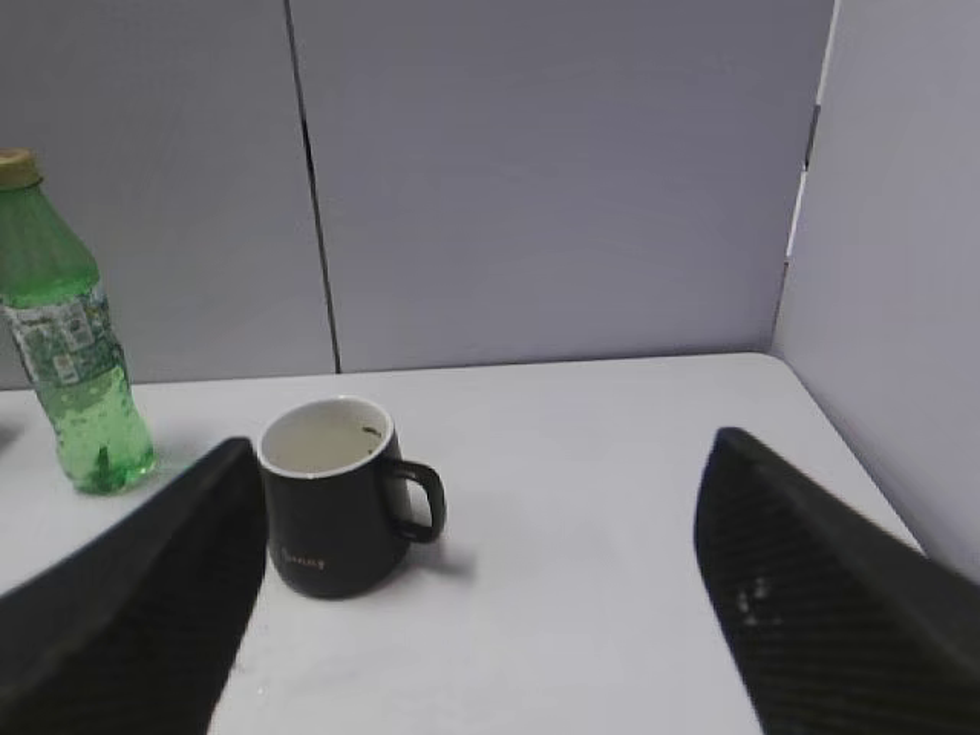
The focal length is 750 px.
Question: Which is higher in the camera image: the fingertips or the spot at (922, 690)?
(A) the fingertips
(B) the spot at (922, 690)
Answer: (A) the fingertips

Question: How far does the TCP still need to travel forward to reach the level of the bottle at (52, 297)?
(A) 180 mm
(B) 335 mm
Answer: (B) 335 mm

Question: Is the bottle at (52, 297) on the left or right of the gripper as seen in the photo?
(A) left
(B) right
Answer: (A) left

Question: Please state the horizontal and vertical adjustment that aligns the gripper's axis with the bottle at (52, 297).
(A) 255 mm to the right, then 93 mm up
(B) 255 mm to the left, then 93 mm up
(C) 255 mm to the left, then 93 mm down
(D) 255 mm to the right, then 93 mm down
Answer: (C) 255 mm to the left, then 93 mm down

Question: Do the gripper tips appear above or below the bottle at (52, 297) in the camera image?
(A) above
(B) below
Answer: (B) below

